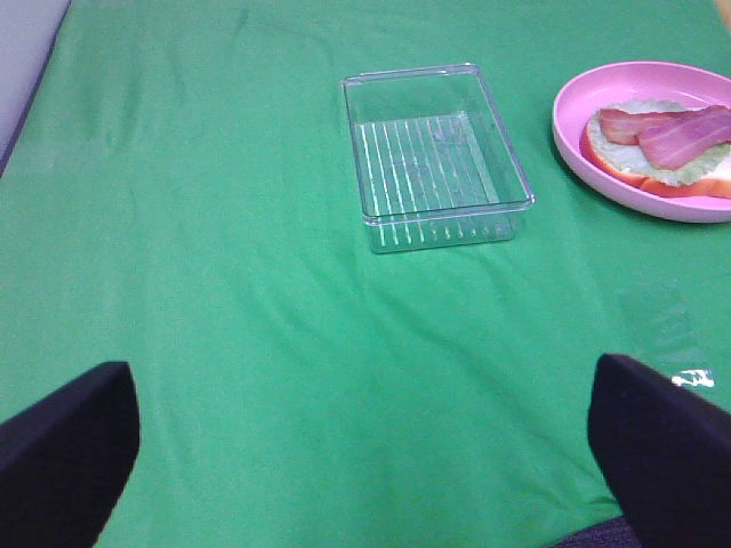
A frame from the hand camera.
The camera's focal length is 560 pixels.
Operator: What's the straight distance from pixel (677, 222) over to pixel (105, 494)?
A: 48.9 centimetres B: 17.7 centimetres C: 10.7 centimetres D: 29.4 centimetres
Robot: A
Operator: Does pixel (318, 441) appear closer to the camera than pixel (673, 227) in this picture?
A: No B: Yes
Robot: B
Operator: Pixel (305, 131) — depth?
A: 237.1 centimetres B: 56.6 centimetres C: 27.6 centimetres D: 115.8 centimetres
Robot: B
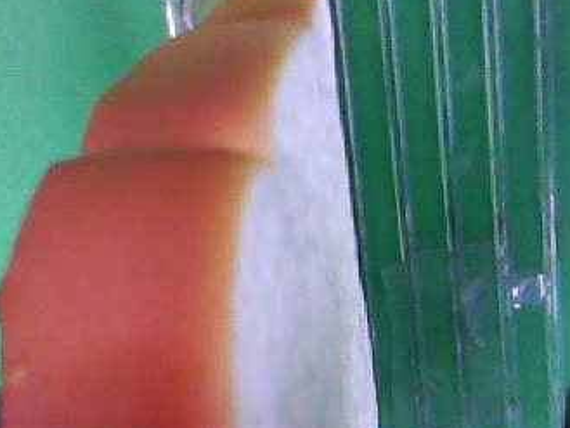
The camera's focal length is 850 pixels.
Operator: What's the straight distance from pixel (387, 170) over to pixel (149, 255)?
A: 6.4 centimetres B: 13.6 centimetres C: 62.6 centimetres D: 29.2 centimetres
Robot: B
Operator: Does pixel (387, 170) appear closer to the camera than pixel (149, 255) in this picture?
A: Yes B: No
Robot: B
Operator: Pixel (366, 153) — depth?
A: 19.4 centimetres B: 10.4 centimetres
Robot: A
